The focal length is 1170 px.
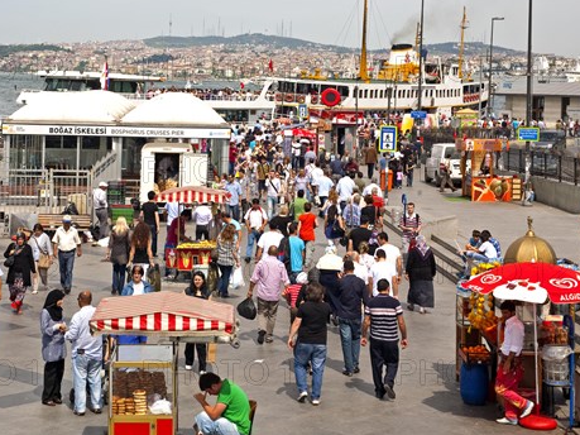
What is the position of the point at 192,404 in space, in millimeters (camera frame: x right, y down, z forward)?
(-1087, 2082, 13043)

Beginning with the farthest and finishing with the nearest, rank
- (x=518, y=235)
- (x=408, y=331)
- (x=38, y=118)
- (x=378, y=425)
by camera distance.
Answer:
(x=38, y=118)
(x=518, y=235)
(x=408, y=331)
(x=378, y=425)

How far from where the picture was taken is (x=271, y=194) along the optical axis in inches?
1147

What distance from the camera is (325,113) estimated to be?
56.9 metres

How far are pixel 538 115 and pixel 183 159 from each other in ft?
168

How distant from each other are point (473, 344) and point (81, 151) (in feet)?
67.4

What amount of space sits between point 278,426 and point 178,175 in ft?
64.5

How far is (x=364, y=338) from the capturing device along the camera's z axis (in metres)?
14.1

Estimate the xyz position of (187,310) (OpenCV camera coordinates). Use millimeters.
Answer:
(-928, 842, 10571)

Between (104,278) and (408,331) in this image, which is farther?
(104,278)

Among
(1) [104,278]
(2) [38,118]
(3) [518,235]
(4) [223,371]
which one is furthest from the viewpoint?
(2) [38,118]

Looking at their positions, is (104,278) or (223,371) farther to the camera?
(104,278)

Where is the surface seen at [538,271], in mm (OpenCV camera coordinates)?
(2559, 552, 12060)

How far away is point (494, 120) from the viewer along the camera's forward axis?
262 feet

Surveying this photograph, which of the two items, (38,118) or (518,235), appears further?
(38,118)

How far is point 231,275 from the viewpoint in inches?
786

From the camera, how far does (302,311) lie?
1305 centimetres

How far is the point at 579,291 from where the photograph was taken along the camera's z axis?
11.9 m

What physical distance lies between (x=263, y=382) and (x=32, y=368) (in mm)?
2978

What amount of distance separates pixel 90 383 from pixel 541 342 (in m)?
4.89

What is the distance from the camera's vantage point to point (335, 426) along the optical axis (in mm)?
12247

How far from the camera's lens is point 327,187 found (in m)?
29.3

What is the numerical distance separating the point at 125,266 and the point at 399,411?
8051 mm
